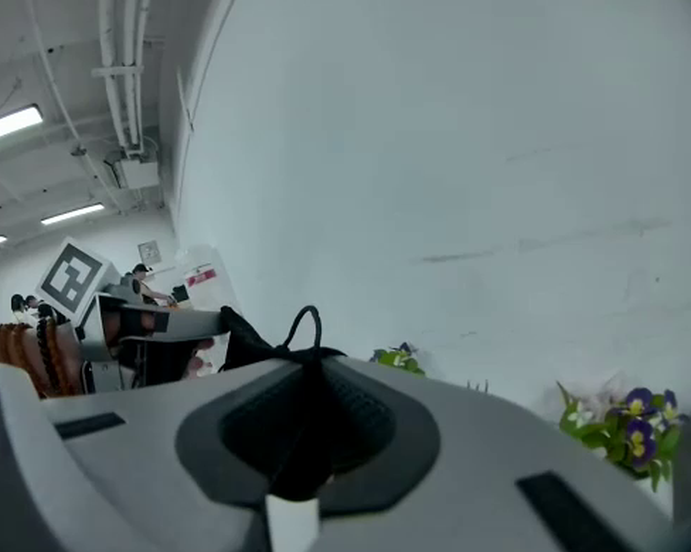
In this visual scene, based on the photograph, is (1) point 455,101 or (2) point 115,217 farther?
(2) point 115,217

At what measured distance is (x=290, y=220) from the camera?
561 mm

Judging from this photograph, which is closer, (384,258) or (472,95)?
(472,95)

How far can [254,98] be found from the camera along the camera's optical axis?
0.48 m

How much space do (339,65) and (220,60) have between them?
0.78 meters

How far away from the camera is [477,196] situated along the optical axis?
25.2 cm

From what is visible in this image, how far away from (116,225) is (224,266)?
4255mm

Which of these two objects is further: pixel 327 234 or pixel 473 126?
pixel 327 234

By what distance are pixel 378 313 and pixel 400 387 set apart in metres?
0.38

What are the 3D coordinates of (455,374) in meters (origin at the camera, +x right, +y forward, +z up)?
(0.204, 0.370, -0.183)

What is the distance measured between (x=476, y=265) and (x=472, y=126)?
18.6 cm

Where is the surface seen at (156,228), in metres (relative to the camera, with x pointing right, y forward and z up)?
(-4.026, 3.410, 0.916)

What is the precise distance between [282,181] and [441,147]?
42.0cm

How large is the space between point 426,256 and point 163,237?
203.33 inches

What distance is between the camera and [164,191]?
2963 mm

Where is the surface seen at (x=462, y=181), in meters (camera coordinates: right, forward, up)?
(0.161, 0.258, 0.121)

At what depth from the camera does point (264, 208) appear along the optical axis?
2.131ft

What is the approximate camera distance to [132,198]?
9.181 ft

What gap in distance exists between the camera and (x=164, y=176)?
2477 mm

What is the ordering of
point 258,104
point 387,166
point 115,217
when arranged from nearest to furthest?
point 387,166
point 258,104
point 115,217

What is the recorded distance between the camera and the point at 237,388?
6.7cm

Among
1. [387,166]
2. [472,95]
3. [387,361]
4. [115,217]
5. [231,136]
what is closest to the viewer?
[472,95]

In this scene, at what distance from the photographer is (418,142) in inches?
10.75
